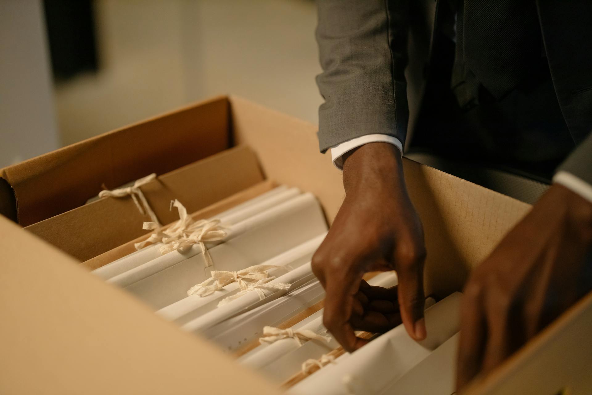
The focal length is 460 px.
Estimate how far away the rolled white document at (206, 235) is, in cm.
69.8
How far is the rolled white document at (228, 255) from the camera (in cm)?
64.7
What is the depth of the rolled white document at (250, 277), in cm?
55.2
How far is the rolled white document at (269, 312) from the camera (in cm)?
54.2
